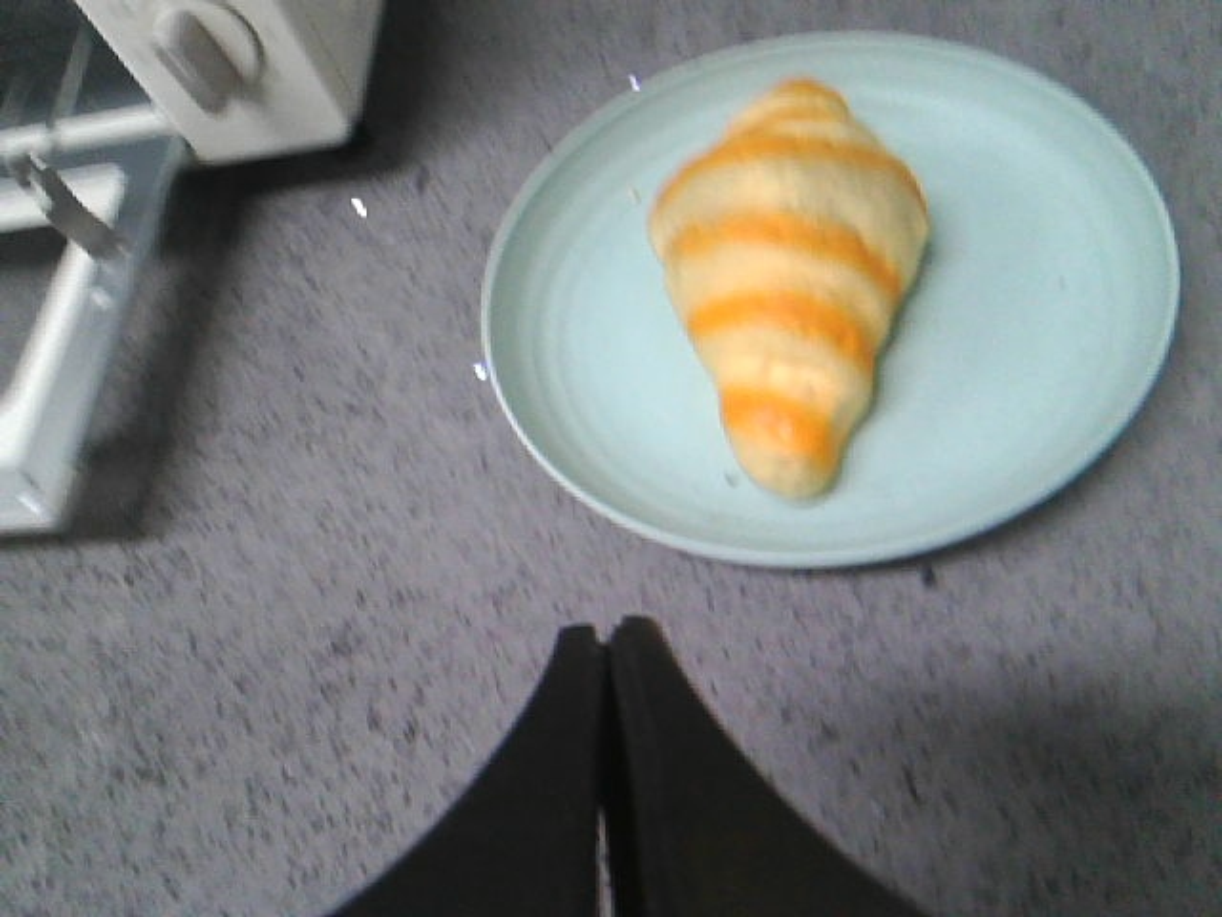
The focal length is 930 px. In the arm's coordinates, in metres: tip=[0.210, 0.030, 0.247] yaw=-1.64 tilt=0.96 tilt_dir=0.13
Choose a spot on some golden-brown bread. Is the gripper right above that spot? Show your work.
Golden-brown bread: pixel (793, 287)
Going straight down, the gripper lands at: (774, 858)
Offset right in the image ≈ 0.028 m
Offset up in the image ≈ 0.138 m
Image right, in the arm's axes = (cos(yaw), sin(yaw)) = (cos(-1.64), sin(-1.64)) = (-0.069, -0.998)
Image up, in the arm's axes = (-sin(yaw), cos(yaw)) = (0.998, -0.069)
Move = offset right × image right + offset up × image up = 0.028 × (-0.069, -0.998) + 0.138 × (0.998, -0.069) = (0.136, -0.037) m
Goal = tip + move = (0.210, 0.030) + (0.136, -0.037) = (0.346, -0.007) m
Distance to move = √(0.136² + (-0.037)²) = 0.141 m
Lined up (within 0.02 m)? 0.141 ≥ 0.02, so no
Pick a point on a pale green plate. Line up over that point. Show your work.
Pale green plate: pixel (1032, 423)
Going straight down, the gripper lands at: (774, 858)
Offset right in the image ≈ 0.086 m
Offset up in the image ≈ 0.106 m
Image right, in the arm's axes = (cos(yaw), sin(yaw)) = (cos(-1.64), sin(-1.64)) = (-0.069, -0.998)
Image up, in the arm's axes = (-sin(yaw), cos(yaw)) = (0.998, -0.069)
Move = offset right × image right + offset up × image up = 0.086 × (-0.069, -0.998) + 0.106 × (0.998, -0.069) = (0.100, -0.093) m
Goal = tip + move = (0.210, 0.030) + (0.100, -0.093) = (0.310, -0.063) m
Distance to move = √(0.100² + (-0.093)²) = 0.137 m
Lined up before moving (within 0.02 m)? 0.137 ≥ 0.02, so no
